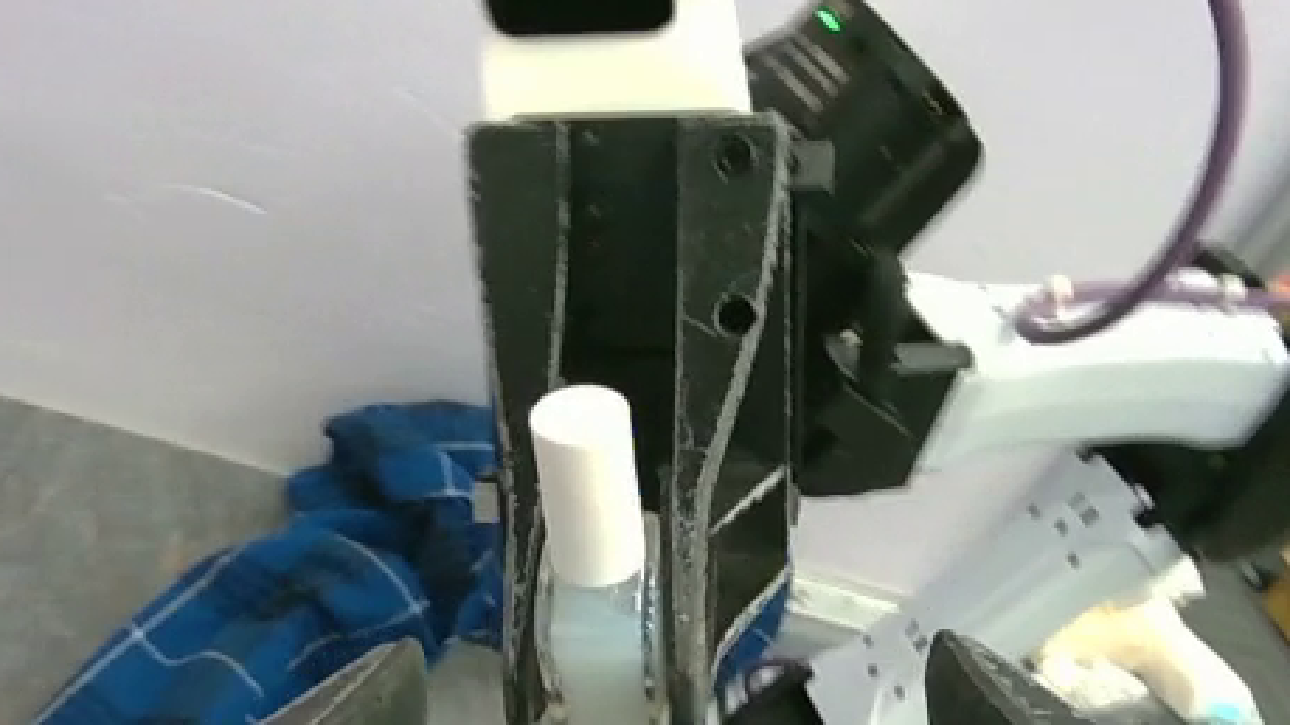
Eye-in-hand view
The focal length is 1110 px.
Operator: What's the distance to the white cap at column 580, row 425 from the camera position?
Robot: Approximately 16.6 centimetres.
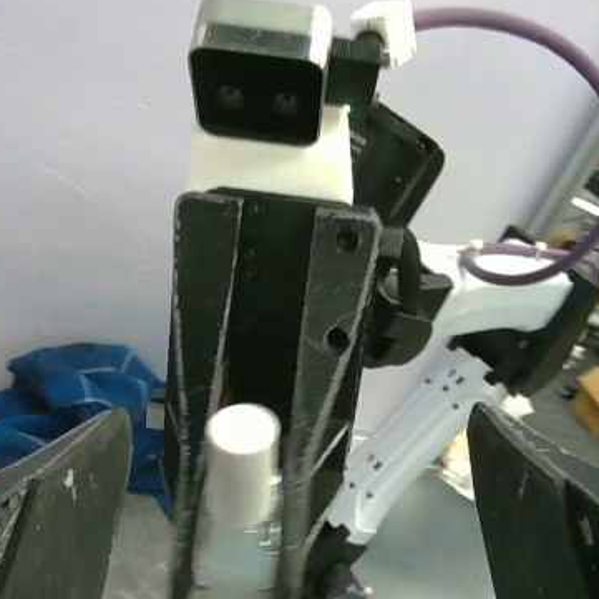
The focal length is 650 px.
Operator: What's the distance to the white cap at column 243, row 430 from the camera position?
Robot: Approximately 15.4 centimetres.
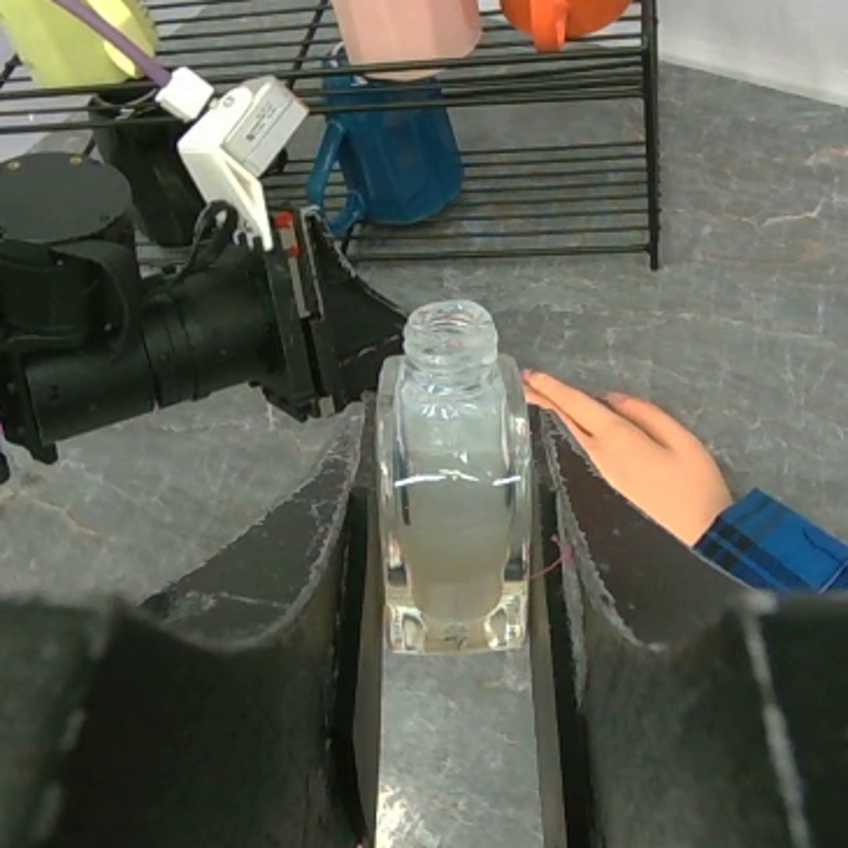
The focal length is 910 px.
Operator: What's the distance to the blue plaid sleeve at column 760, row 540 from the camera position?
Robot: Approximately 40.9 centimetres.
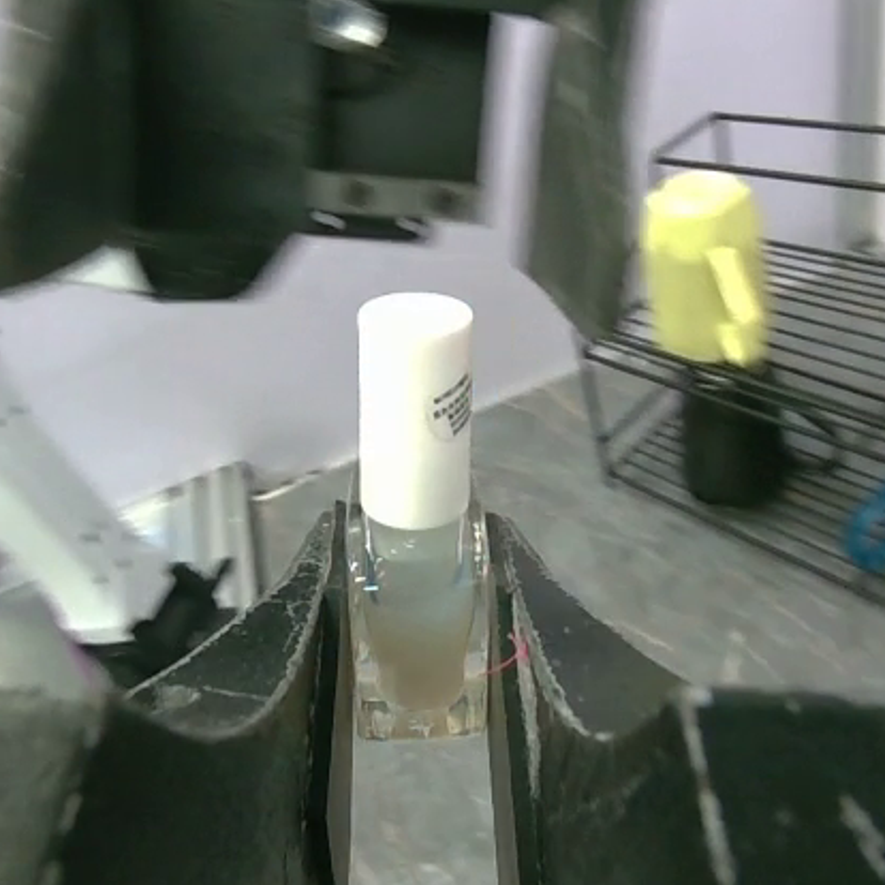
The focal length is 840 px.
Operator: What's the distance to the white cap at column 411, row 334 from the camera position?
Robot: Approximately 10.6 centimetres.
